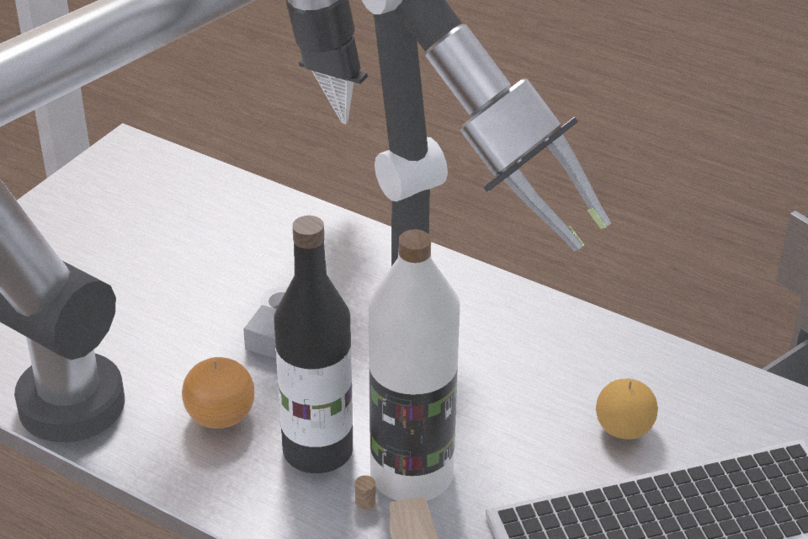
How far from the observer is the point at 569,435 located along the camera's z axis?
1626 millimetres

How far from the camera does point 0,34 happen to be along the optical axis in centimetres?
370.2

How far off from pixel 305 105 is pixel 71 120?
790 mm

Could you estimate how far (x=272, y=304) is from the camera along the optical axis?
1783 mm

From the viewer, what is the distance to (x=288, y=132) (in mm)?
3380

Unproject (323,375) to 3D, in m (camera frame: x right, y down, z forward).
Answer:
(-0.080, 0.105, 1.493)

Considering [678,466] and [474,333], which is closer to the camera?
[678,466]

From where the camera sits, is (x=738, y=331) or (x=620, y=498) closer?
(x=620, y=498)

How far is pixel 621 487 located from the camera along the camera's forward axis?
5.073ft

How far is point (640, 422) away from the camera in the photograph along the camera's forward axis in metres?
1.586

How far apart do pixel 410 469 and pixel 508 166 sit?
34.2 centimetres

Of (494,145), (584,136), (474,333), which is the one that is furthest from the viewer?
(584,136)

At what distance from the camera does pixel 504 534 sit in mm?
1500

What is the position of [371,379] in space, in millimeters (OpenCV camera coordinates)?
(-32, 108, 1478)

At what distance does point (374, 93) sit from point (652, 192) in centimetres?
71.3

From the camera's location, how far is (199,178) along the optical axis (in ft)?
6.522

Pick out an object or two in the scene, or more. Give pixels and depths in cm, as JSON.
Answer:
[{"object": "cylinder", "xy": [365, 492], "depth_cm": 152.6}]

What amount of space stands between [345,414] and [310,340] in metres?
0.122
